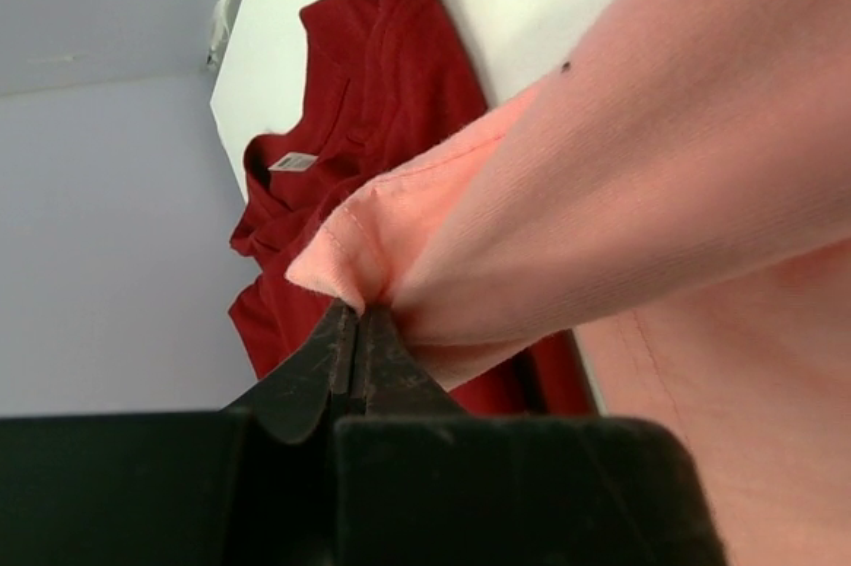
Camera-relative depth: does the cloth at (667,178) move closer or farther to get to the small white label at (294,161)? Farther.
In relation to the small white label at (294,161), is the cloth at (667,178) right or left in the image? Right.
